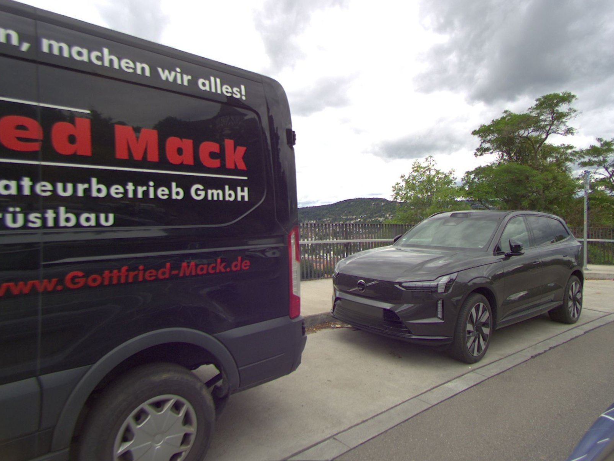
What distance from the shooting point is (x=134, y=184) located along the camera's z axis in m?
1.91

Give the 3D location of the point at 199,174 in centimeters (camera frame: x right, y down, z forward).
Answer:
(-61, -30, 217)

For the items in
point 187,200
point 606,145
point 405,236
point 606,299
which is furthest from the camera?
point 606,145

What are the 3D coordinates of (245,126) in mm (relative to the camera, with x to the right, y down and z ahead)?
(-385, -631, 2391)

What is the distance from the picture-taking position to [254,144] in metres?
2.50

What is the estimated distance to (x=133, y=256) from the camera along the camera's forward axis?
1948 millimetres

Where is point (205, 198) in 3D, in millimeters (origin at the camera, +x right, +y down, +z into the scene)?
(-595, -181, 2226)

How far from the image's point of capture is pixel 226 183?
7.59ft

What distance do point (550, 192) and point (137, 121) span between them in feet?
76.7

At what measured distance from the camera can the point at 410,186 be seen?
21819 millimetres

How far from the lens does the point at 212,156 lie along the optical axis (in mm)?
2246

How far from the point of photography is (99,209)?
1851mm

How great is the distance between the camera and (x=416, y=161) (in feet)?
74.8

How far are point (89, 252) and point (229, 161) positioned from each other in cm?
91

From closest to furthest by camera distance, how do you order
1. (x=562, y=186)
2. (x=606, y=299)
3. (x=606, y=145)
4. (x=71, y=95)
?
1. (x=71, y=95)
2. (x=606, y=299)
3. (x=562, y=186)
4. (x=606, y=145)

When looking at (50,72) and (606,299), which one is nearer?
(50,72)

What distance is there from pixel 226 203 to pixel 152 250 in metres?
0.51

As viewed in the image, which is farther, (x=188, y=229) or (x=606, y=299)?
(x=606, y=299)

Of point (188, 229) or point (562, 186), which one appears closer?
point (188, 229)

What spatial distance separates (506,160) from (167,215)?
73.9 ft

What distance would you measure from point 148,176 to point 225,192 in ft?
1.52

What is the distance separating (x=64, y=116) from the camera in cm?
171

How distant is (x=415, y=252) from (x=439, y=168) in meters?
19.7
